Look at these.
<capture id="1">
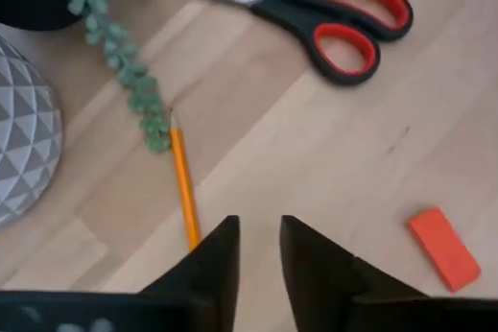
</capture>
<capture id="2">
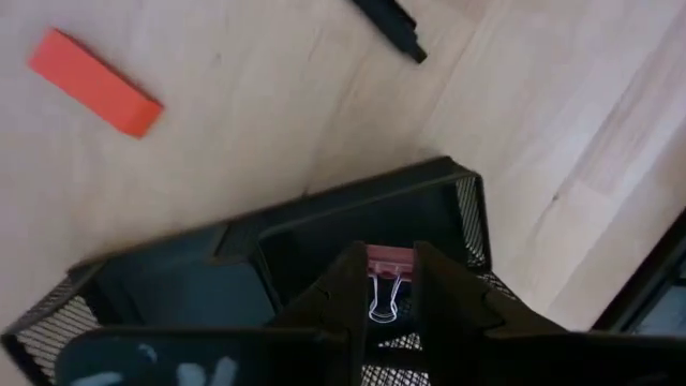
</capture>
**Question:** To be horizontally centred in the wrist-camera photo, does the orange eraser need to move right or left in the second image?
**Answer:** right

